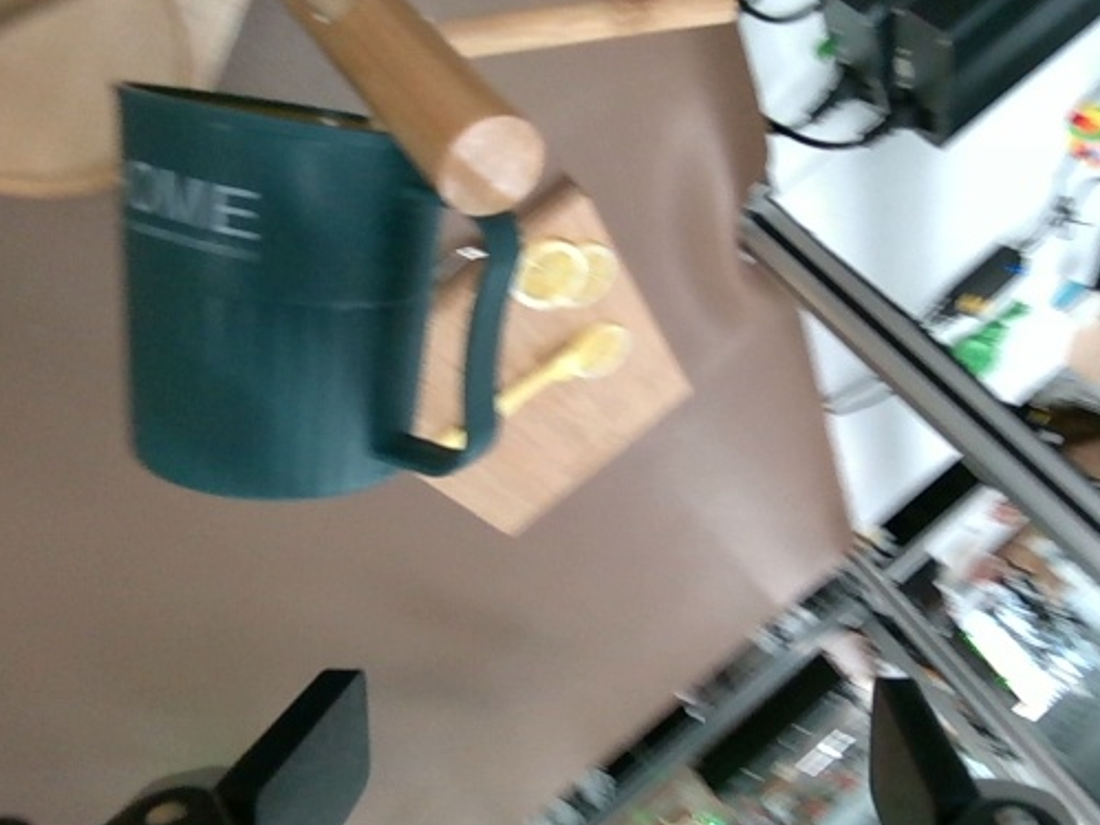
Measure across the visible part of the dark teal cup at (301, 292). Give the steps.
Physical span ≈ 9.3 cm
Edge pixels: (126, 292), (508, 292)
Apparent span = 508 − 126 = 382 px
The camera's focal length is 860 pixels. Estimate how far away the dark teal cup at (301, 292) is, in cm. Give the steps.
Depth = focal length × physical span / apparent span = 860 × 9.3 / 382 = 20.9 cm
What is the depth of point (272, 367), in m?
0.208
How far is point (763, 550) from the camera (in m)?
1.457
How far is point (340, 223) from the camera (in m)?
0.200
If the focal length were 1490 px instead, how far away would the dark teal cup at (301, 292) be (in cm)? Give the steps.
Depth = focal length × physical span / apparent span = 1490 × 9.3 / 382 = 36.3 cm
